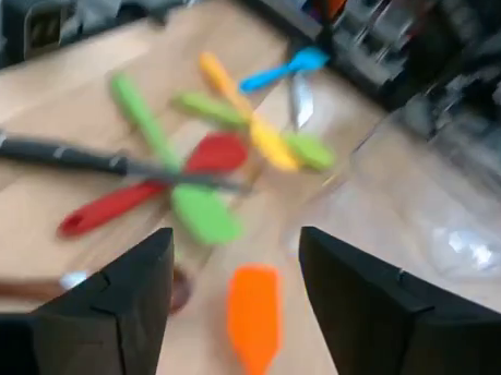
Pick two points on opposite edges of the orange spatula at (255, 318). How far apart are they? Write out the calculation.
Actual size: about 3.9 cm
Edges: (226, 318), (282, 318)
Size in pixels = 282 - 226 = 56 px
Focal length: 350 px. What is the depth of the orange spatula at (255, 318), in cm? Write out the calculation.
Distance from the camera = focal length * actual size / size in pixels = 350 * 3.9 / 56 = 24.4 cm
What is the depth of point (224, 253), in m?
0.283
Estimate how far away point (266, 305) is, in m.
0.238
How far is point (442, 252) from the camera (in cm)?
42.8
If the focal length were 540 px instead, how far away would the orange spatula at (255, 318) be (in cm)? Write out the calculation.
Distance from the camera = focal length * actual size / size in pixels = 540 * 3.9 / 56 = 37.6 cm
